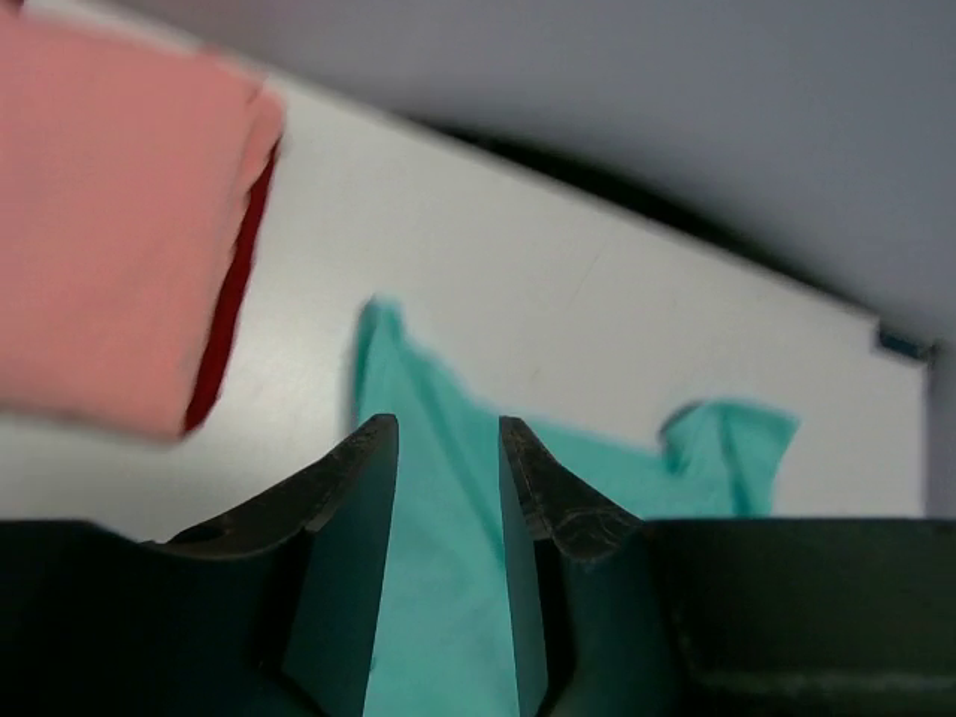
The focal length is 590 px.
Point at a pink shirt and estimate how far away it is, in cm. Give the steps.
Pixel: (105, 224)
Endpoints: (70, 417), (146, 45)
Size in pixels = √((146 − 70)² + (417 − 45)²) = 380 px
Real size ≈ 20.8 cm
Depth = focal length × real size ÷ size in pixels = 590 × 20.8 ÷ 380 = 32.3 cm
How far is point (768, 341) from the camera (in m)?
0.633
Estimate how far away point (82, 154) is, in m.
0.297
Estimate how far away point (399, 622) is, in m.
0.415
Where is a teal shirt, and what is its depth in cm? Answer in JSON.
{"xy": [435, 599], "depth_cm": 42.8}
